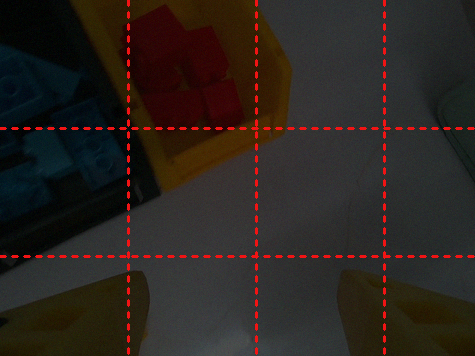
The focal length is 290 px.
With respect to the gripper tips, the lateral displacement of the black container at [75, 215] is 11.2 cm left.
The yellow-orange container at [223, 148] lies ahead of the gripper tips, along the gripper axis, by 15.6 cm.
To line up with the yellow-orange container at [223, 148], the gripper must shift left.
